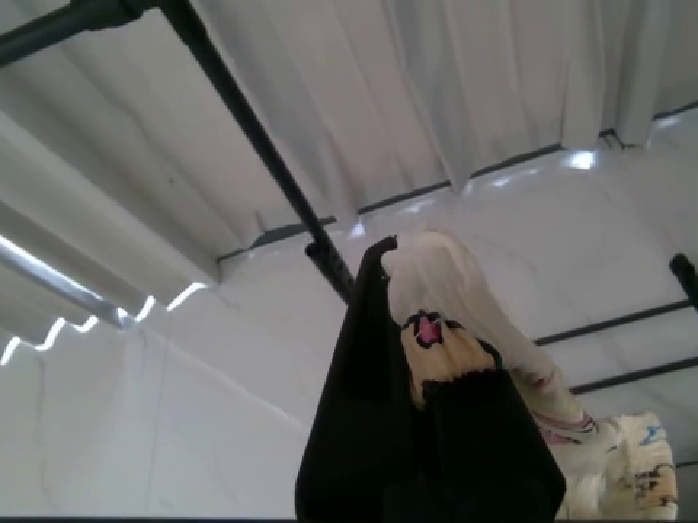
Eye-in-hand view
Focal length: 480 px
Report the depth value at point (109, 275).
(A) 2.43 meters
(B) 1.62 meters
B
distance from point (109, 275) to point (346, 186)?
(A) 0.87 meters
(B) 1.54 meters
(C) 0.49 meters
A
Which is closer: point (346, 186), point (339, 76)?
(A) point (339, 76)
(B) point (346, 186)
A
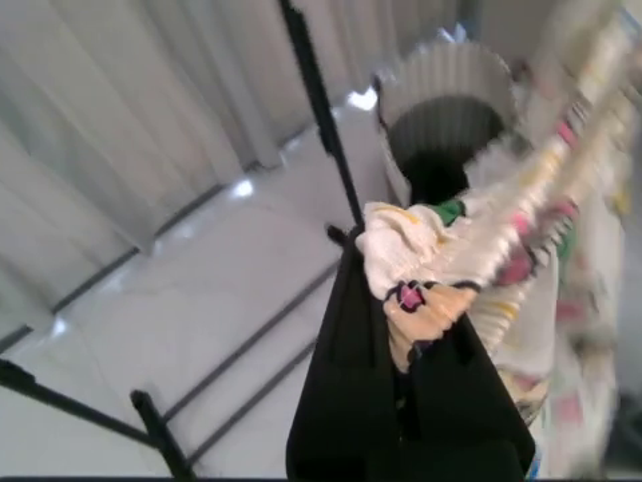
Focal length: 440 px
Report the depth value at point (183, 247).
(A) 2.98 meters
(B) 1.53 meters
B
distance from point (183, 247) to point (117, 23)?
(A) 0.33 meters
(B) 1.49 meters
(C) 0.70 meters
C
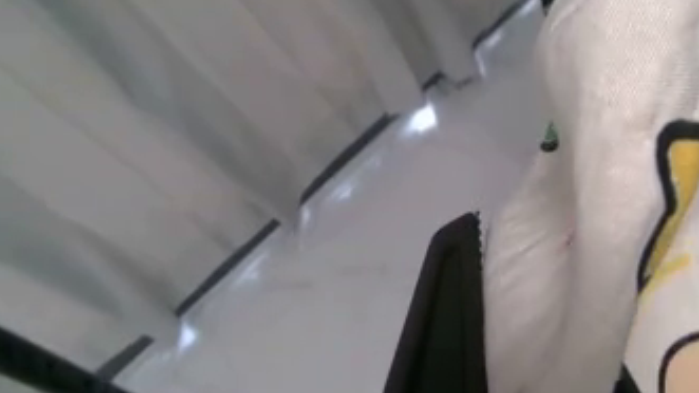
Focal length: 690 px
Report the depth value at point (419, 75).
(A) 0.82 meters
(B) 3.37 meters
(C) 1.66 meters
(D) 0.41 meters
C
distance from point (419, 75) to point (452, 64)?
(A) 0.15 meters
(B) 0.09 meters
B
